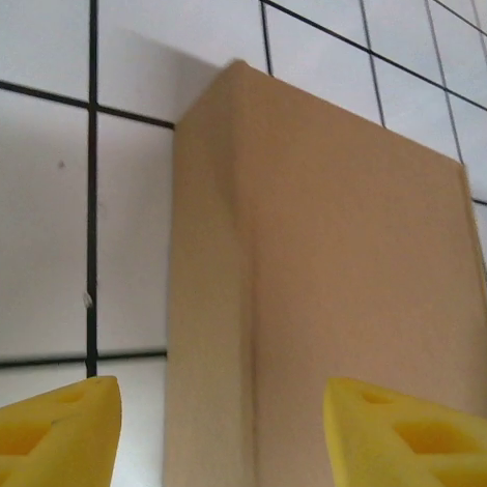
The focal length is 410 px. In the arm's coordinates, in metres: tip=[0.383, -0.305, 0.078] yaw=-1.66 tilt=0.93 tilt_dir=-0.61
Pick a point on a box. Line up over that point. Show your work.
Box: at (331, 297)
Going straight down, the gripper lands at: (115, 389)
Error right in the picture ≈ 0.061 m
Error up in the picture ≈ 0.033 m
Picture right, in the arm's axes = (cos(yaw), sin(yaw)) = (cos(-1.66), sin(-1.66)) = (-0.089, -0.996)
Picture up, in the arm's axes = (-sin(yaw), cos(yaw)) = (0.996, -0.089)
Move = error right × picture right + error up × picture up = 0.061 × (-0.089, -0.996) + 0.033 × (0.996, -0.089) = (0.027, -0.064) m
Goal = tip + move = (0.383, -0.305) + (0.027, -0.064) = (0.410, -0.369) m
Length of the move = √(0.027² + (-0.064)²) = 0.069 m
Lined up already (within 0.02 m)? 0.069 ≥ 0.02, so no
